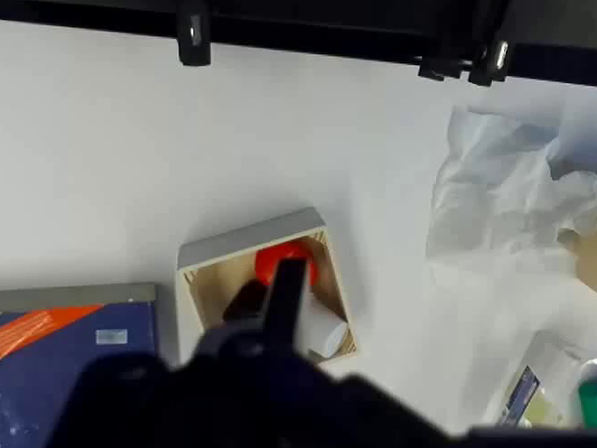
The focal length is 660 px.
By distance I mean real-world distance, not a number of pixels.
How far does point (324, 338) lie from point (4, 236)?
0.295 meters

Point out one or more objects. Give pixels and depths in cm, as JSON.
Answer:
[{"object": "container", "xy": [544, 361], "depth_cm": 70.6}]

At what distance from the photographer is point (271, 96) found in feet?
1.986

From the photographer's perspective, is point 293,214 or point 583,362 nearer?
point 293,214

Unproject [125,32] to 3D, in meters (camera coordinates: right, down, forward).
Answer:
(-0.145, -0.163, 0.575)

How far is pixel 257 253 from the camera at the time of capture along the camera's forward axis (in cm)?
61.0

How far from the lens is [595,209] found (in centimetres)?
59.9

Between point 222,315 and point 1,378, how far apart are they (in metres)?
0.191

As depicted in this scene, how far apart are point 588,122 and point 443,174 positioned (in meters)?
0.163

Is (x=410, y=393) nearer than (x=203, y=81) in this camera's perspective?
No

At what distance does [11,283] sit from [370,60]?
38.2 centimetres

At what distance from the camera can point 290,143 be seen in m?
0.620

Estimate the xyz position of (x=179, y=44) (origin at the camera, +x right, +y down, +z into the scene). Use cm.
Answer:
(-8.5, -12.9, 48.3)

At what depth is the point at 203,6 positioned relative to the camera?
452mm

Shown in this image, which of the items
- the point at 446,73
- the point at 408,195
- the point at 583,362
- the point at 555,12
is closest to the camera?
the point at 555,12

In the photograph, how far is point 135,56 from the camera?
1.905 ft

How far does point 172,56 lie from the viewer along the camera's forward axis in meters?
0.585

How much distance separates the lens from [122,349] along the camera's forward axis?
605mm
